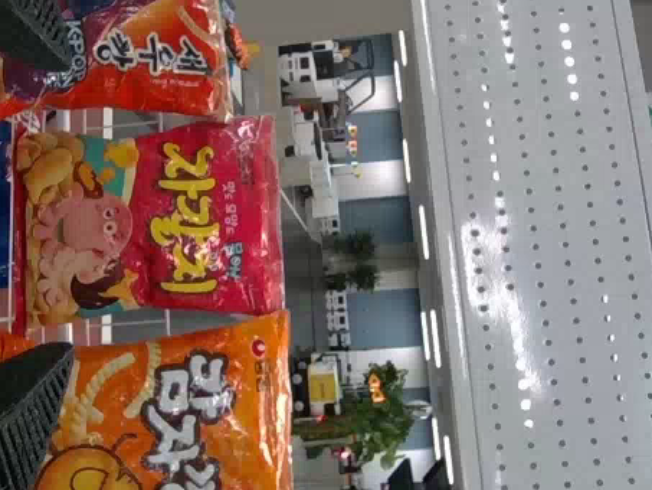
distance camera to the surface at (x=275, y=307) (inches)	18.9
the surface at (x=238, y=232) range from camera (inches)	18.0
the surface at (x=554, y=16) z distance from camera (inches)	19.8
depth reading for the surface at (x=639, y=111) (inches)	19.6
